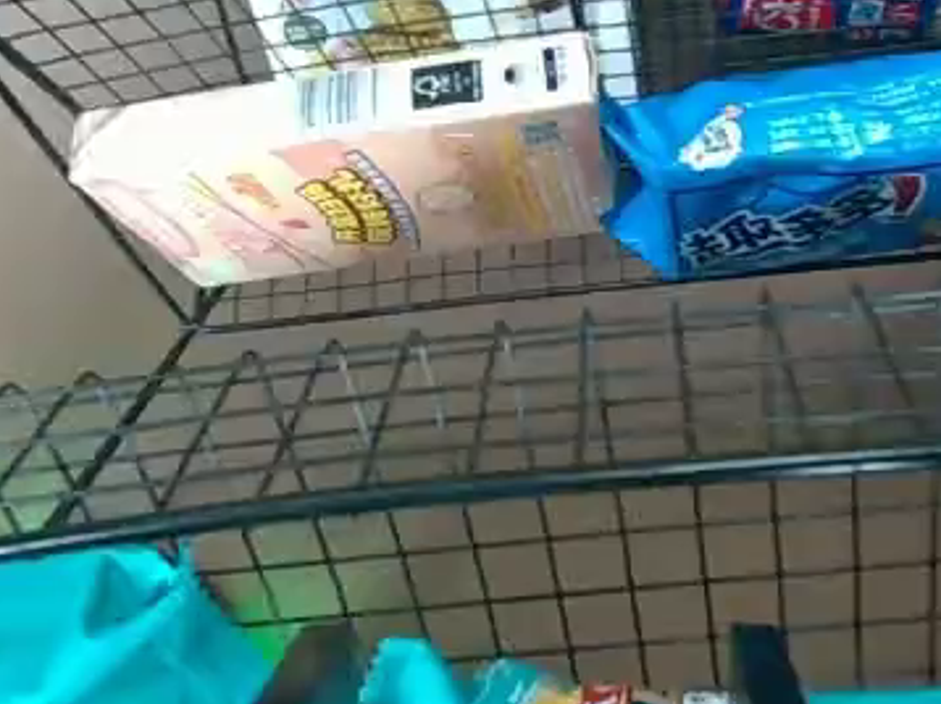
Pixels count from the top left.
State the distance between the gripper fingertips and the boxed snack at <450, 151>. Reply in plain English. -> From the end effector fingertips to the boxed snack at <450, 151> it is 0.178 m.
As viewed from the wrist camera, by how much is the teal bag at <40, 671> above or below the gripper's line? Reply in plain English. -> The gripper's vertical error to the teal bag at <40, 671>, expressed in its own frame, is 0.006 m down.
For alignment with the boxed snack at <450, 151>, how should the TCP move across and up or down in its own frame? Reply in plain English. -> The in-plane displacement from the gripper axis to the boxed snack at <450, 151> amounts to 0.037 m to the left and 0.083 m up.
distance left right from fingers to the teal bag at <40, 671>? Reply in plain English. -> The side offset from the fingertips to the teal bag at <40, 671> works out to 0.083 m to the left.
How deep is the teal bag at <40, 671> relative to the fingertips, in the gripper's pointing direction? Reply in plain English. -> Depth-wise, along the approach, the teal bag at <40, 671> lies in front of the fingers by 0.008 m.
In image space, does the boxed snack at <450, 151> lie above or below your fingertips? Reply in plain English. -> The boxed snack at <450, 151> appears above the fingertips in the shot.
